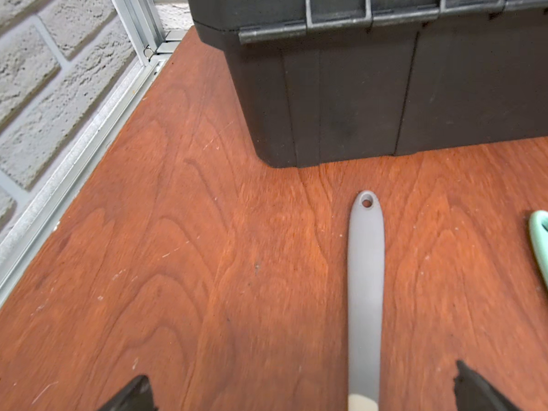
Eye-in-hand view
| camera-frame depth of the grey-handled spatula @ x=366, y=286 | 157 mm. |
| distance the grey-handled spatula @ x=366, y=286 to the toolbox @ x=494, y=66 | 129 mm. |
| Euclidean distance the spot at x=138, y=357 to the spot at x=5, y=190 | 210 mm. |
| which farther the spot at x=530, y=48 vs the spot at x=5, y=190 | The spot at x=5, y=190. |
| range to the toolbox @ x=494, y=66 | 153 mm. |
